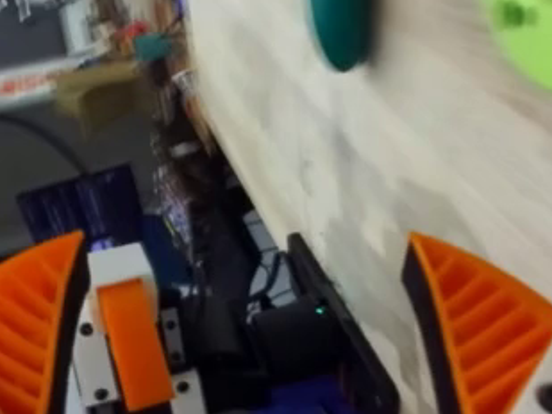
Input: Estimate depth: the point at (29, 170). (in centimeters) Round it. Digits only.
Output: 368
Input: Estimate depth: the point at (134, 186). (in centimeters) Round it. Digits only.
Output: 223
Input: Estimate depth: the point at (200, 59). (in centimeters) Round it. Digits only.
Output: 87
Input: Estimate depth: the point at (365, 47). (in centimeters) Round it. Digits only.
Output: 36
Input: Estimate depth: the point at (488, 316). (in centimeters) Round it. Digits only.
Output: 14
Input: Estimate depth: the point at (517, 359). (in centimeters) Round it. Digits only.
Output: 13
